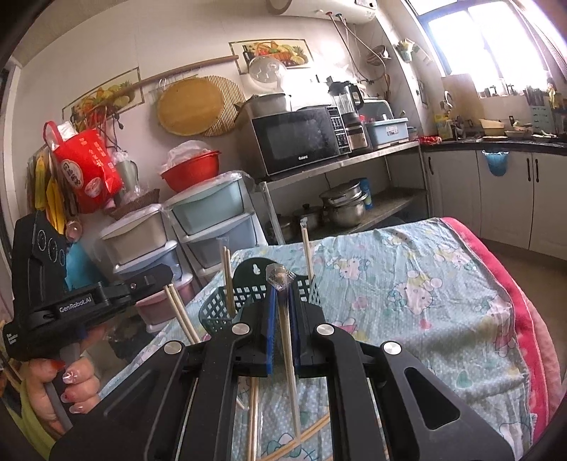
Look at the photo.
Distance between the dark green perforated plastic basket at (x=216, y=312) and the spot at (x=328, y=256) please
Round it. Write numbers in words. Thirty-six centimetres
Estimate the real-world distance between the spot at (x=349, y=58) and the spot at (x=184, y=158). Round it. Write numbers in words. One hundred fifty-five centimetres
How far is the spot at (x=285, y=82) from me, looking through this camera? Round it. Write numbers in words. One hundred eleven centimetres
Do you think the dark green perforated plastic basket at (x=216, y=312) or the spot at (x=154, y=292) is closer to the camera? The spot at (x=154, y=292)
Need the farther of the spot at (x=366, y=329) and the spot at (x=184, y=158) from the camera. The spot at (x=184, y=158)
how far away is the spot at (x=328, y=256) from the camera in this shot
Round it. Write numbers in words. Fifty-nine centimetres
